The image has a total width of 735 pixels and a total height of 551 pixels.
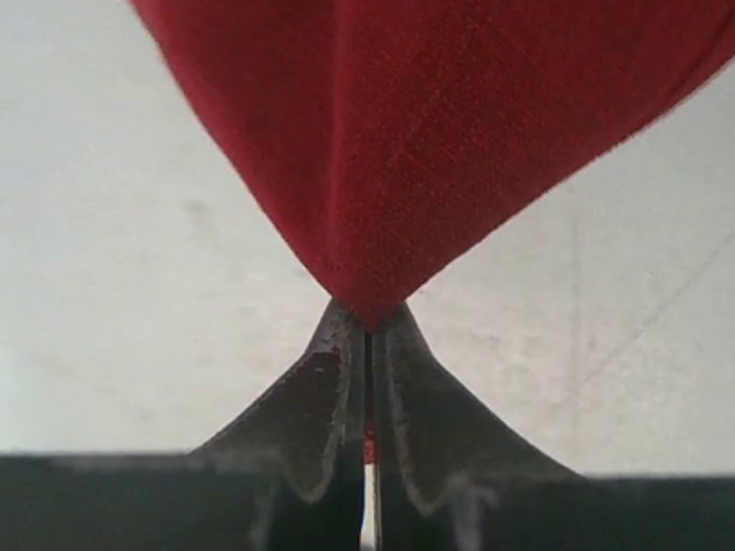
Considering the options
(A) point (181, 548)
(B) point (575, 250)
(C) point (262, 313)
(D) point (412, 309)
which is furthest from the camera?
(C) point (262, 313)

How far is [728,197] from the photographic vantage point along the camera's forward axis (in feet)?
0.904

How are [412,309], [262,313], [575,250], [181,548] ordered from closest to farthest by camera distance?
[181,548], [575,250], [412,309], [262,313]

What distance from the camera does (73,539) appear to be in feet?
0.106

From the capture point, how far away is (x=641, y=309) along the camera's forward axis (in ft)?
0.995

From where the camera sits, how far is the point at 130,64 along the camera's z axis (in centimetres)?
34.7

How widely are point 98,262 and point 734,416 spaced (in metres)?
0.301

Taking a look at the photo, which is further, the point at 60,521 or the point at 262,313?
the point at 262,313

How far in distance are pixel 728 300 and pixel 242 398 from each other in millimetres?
229

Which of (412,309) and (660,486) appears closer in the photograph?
(660,486)

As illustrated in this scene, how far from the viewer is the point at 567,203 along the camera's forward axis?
0.298 meters

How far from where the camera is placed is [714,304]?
293 mm

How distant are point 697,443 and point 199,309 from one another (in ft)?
0.758

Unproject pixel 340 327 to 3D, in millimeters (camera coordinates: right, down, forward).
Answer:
(-4, 8, 122)

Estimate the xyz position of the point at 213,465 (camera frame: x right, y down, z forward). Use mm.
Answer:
(-7, 8, 35)

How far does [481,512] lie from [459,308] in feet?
0.986

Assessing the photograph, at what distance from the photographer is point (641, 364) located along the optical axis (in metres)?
0.312

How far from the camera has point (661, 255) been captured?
11.52 inches

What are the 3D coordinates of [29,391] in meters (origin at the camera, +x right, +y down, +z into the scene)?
(-0.193, 0.065, 0.453)

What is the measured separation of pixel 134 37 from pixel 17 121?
87 millimetres

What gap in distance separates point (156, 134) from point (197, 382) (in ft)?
0.419

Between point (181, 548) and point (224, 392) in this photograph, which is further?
point (224, 392)

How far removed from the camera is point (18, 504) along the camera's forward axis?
0.033 metres
